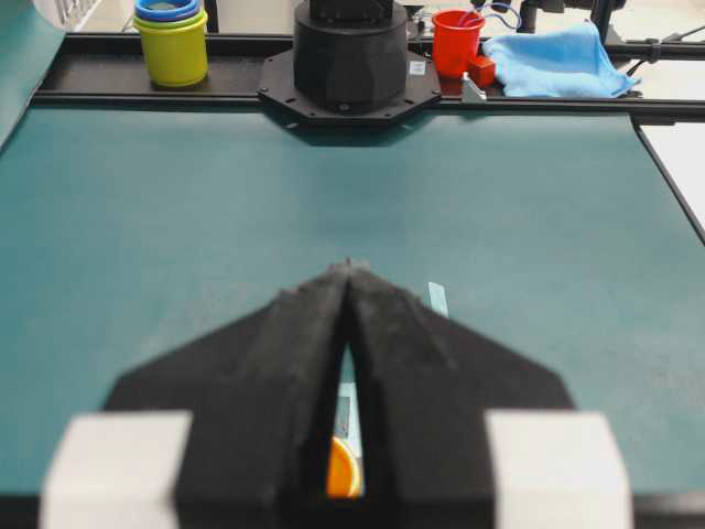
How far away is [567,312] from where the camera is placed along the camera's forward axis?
49.4 cm

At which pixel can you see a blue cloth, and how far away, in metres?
(548, 61), 0.785 metres

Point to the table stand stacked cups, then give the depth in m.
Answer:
(172,39), 0.720 m

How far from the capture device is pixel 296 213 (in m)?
0.586

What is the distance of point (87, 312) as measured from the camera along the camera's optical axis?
48.9cm

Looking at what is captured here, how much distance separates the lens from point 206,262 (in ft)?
1.748

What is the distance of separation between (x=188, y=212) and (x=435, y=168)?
8.96 inches

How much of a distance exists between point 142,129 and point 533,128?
0.394 metres

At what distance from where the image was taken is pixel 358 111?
26.51 inches

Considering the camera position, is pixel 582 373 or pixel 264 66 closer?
pixel 582 373

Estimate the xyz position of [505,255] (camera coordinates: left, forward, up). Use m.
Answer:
(-0.128, 0.545, 0.004)

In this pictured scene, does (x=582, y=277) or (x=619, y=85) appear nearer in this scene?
(x=582, y=277)

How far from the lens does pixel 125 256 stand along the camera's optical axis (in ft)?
1.767

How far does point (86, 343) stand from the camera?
46.6 centimetres

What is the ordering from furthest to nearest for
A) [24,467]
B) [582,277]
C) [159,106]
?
1. [159,106]
2. [582,277]
3. [24,467]

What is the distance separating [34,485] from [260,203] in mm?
296

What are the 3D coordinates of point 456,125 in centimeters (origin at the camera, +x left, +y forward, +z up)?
(-11.9, 71.5, 13.8)

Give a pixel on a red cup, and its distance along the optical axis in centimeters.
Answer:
(456, 41), 73.8 centimeters

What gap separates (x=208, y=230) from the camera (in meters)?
0.566

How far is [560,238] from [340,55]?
259 millimetres
